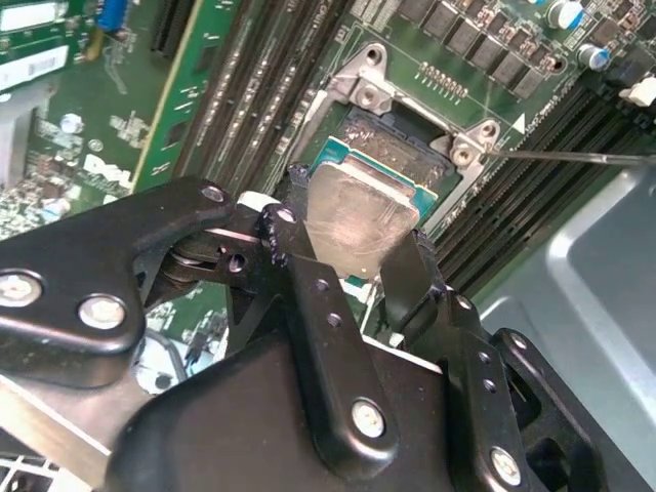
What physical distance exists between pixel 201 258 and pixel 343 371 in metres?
0.051

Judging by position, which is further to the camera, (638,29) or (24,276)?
(638,29)

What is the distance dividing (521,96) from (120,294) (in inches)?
5.99

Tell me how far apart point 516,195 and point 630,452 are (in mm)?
102

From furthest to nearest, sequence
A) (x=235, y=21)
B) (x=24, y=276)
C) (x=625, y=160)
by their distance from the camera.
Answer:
(x=235, y=21), (x=625, y=160), (x=24, y=276)

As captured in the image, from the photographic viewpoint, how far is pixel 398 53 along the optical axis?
0.149m

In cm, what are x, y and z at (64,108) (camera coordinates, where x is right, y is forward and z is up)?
(-10.5, 16.2, 5.5)

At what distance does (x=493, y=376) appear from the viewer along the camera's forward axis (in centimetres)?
8.8

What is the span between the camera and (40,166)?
17.6 cm

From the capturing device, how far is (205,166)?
173mm

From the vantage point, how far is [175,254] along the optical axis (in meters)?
0.097

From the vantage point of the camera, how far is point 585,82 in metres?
0.151

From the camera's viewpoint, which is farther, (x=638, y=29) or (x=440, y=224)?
(x=440, y=224)

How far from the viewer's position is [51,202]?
0.185 m

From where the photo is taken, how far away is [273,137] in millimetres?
166

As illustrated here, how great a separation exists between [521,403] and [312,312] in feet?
0.208

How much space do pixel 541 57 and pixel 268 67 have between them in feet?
0.330

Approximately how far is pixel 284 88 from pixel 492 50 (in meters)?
0.076

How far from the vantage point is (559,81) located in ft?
0.504

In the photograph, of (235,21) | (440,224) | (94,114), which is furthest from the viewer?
(440,224)

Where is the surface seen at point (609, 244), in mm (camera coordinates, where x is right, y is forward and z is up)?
(121, 172, 0)

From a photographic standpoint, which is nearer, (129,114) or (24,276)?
(24,276)

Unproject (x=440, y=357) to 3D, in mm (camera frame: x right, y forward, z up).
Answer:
(27, 97, -27)
